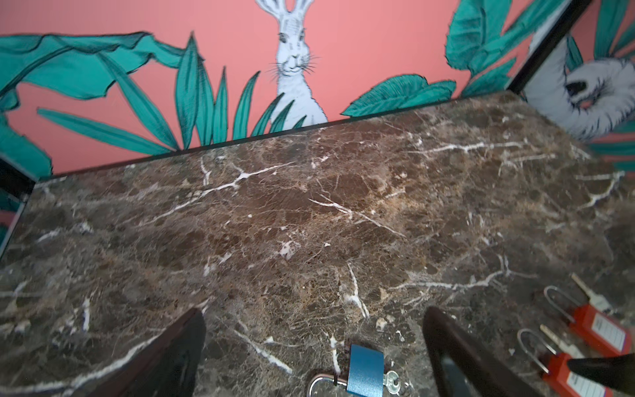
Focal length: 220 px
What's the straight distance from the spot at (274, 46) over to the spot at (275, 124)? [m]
0.15 m
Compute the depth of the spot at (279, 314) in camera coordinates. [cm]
29 cm
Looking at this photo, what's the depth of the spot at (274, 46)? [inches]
16 in
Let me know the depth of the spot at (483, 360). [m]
0.06 m
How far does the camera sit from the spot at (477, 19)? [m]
0.48 m
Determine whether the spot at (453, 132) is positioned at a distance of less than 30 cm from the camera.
no
